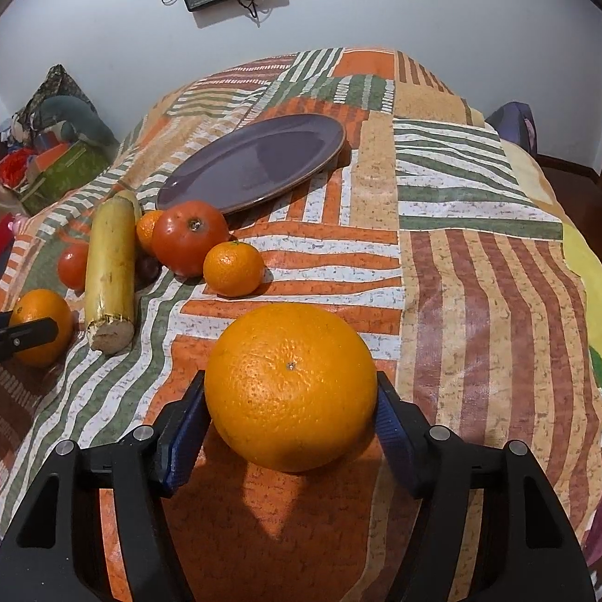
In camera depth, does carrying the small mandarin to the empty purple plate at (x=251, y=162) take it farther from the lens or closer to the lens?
Farther.
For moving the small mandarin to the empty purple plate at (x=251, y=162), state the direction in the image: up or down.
Up.
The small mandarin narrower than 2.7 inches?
Yes.
